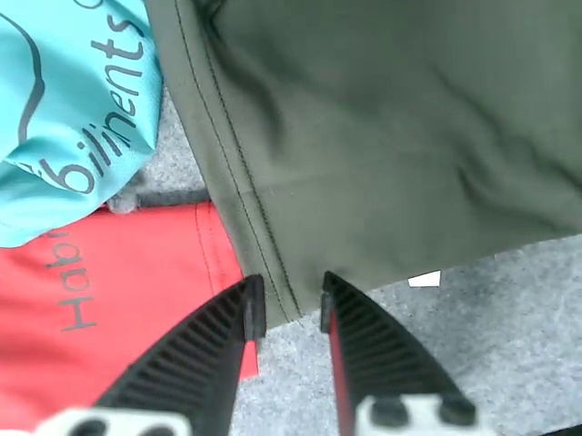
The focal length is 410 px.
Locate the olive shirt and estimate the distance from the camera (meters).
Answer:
[382,136], 0.188 meters

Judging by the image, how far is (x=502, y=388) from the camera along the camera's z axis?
0.269m

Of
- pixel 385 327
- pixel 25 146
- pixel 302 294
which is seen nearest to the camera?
pixel 385 327

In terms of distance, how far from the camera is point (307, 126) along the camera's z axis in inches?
7.17

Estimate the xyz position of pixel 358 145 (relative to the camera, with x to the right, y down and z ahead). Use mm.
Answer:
(35, -31, 187)

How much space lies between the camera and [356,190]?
0.632 ft

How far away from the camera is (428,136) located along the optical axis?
190 millimetres

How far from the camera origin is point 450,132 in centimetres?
19.0

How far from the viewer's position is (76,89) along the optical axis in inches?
6.23

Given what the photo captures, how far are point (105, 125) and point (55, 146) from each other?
1.9 cm

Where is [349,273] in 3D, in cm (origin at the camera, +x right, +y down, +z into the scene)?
(3.5, 3.1, 21.5)

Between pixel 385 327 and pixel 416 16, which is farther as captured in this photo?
pixel 416 16

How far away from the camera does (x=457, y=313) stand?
0.233 meters

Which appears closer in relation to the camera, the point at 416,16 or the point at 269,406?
the point at 416,16

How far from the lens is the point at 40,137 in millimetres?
155

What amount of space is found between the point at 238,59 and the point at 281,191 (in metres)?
0.060

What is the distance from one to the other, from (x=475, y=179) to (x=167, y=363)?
16.3 centimetres

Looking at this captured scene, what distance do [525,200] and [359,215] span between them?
0.262ft
